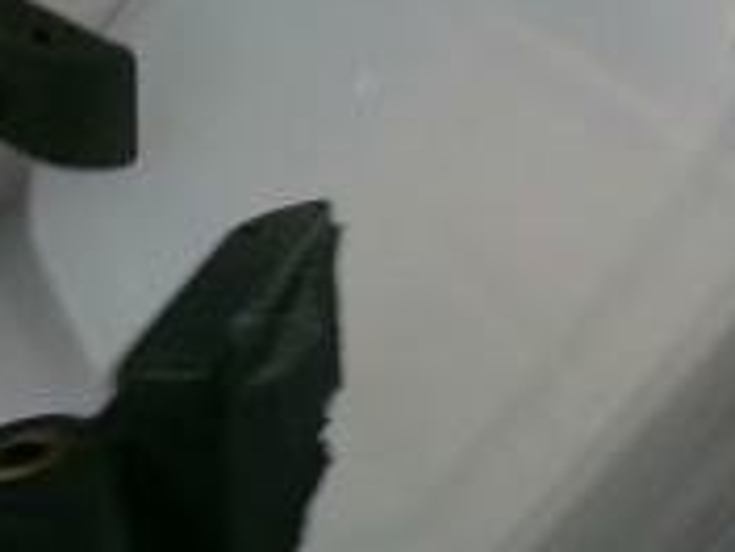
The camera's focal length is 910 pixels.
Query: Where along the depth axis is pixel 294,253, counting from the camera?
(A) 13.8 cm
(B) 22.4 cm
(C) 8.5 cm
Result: C
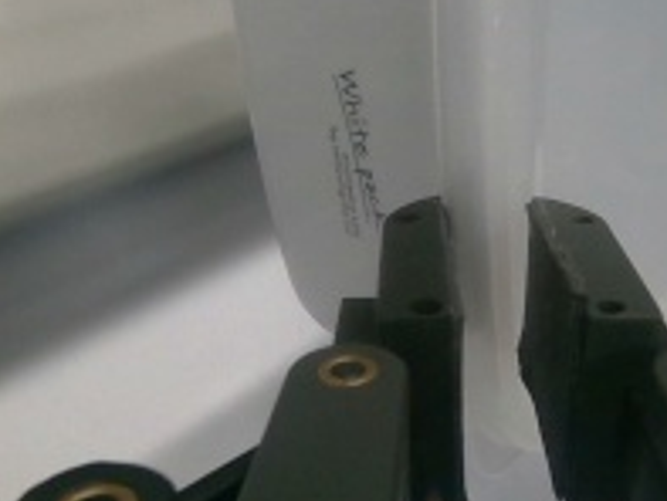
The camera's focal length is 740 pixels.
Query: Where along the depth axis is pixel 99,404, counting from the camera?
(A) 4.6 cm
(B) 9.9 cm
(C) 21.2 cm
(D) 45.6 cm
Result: C
